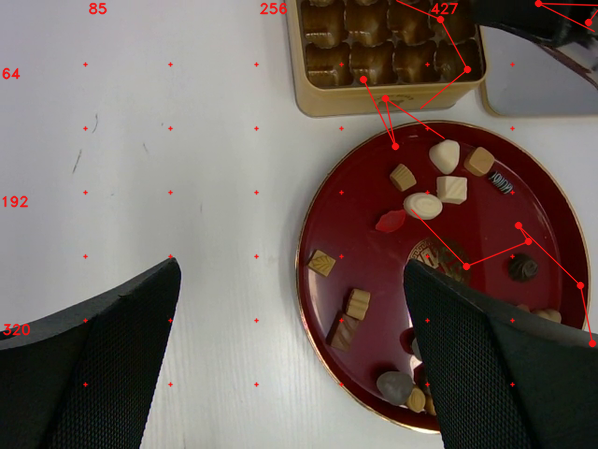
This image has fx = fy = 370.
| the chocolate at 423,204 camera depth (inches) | 14.5 |
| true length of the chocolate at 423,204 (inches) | 1.5 |
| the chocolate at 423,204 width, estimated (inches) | 1.0 |
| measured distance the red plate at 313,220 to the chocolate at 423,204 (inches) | 4.4 |
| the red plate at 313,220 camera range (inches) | 14.1 |
